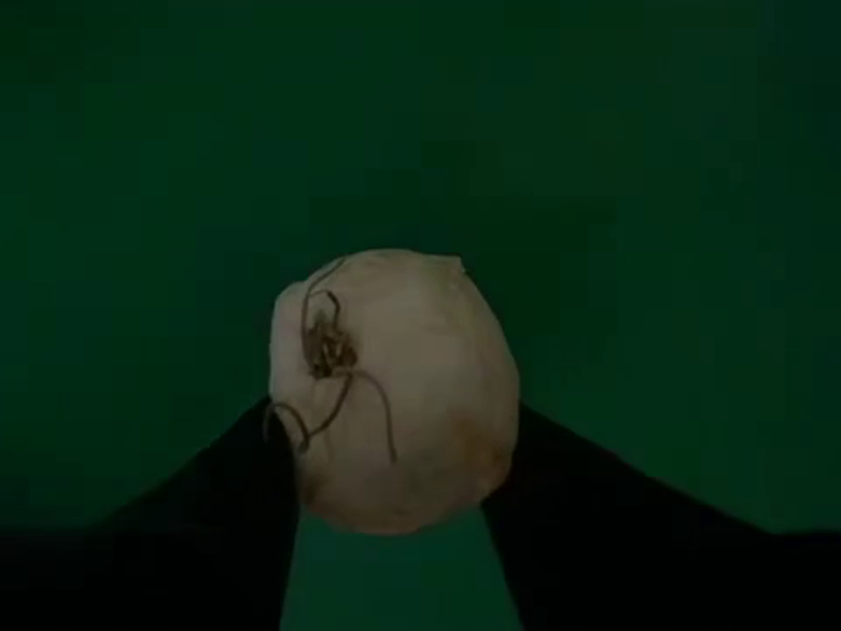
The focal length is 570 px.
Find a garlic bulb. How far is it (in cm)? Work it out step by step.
Position in the image: (393, 370)
Edge pixels: (350, 255), (437, 521)
Apparent size = sqrt((437 - 350)**2 + (521 - 255)**2) = 280 px
True size ~ 4.3 cm
Distance from the camera = focal length * true size / apparent size = 570 * 4.3 / 280 = 8.8 cm
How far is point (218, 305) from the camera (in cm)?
16.5
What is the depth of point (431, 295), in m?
0.086
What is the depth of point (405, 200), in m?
0.158
